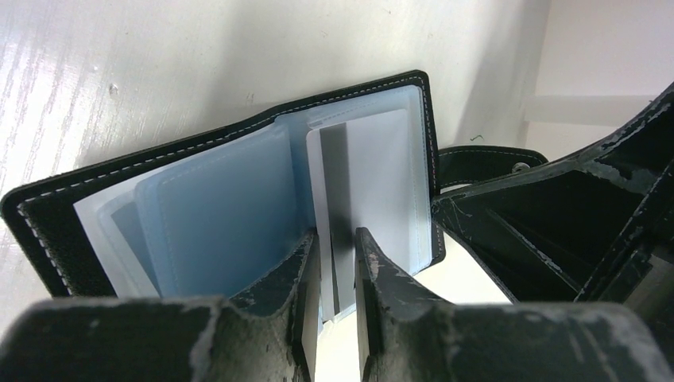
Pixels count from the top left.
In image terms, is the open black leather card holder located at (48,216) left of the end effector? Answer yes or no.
yes
